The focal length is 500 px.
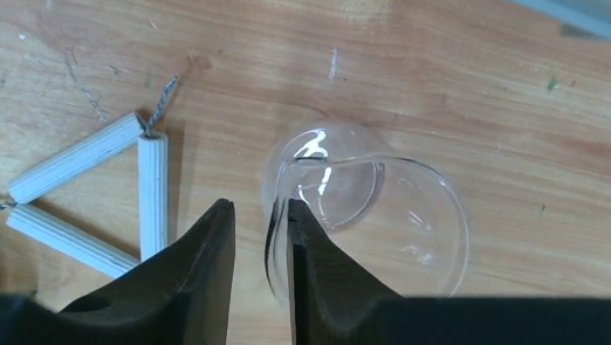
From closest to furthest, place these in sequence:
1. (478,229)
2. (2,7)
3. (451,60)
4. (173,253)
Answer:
(173,253)
(2,7)
(451,60)
(478,229)

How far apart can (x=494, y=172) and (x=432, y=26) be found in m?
0.068

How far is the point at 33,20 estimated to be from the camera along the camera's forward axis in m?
0.171

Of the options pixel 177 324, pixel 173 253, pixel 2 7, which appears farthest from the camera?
pixel 2 7

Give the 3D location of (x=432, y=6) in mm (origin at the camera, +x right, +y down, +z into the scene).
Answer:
(48, -64, 191)

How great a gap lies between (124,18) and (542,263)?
205mm

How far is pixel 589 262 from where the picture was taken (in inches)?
9.29

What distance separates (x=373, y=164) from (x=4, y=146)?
143 mm

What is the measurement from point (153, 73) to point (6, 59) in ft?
0.172

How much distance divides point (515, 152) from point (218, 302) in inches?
6.03

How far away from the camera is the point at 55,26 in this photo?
0.173 meters

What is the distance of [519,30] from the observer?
19.9 centimetres

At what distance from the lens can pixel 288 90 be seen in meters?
0.192

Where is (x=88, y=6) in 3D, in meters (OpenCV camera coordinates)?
(-0.078, -0.059, 0.173)

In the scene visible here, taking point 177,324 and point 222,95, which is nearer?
point 177,324

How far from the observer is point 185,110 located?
0.189 m

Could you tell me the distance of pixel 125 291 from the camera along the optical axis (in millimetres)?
79

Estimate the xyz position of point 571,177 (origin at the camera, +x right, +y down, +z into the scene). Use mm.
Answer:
(114, 2, 222)

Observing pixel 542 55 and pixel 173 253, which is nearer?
pixel 173 253

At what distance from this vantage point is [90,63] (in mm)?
179

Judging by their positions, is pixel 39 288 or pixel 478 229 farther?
pixel 478 229

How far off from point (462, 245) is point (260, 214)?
9.0cm

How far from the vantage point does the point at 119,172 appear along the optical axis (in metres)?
0.192
